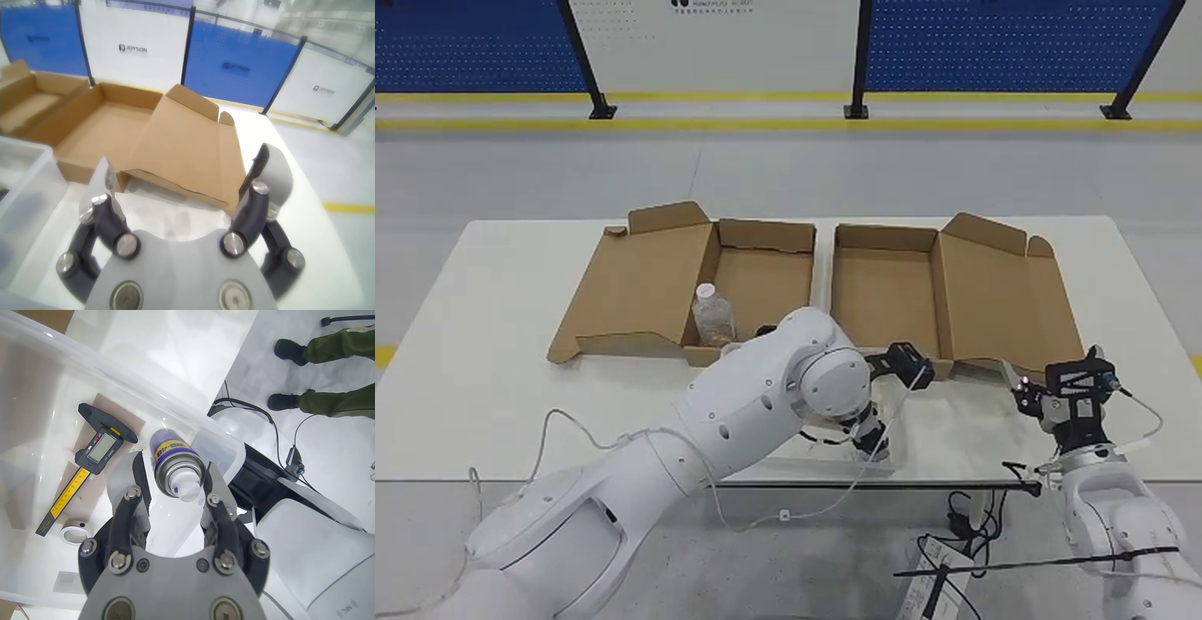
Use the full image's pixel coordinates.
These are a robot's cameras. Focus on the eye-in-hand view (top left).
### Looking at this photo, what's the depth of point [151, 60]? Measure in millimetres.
Roughly 2062 millimetres

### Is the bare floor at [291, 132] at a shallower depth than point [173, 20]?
No

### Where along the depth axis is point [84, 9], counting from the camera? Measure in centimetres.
Roughly 168.7 centimetres

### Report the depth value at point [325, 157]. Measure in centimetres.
Roughly 200.1 centimetres

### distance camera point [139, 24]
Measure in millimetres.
Roughly 1779 millimetres

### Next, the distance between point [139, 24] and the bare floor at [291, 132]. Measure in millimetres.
Roughly 2810 millimetres

